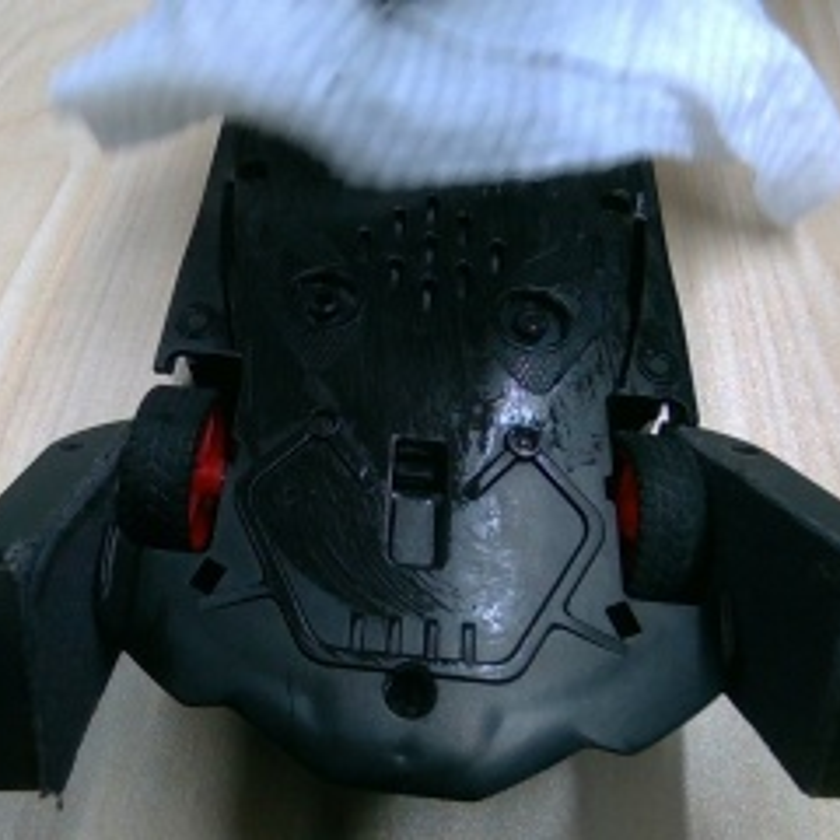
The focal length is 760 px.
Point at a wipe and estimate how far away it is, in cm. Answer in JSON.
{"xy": [435, 92], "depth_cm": 9.8}
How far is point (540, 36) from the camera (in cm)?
11.1
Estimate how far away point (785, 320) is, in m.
0.14
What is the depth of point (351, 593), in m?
0.07
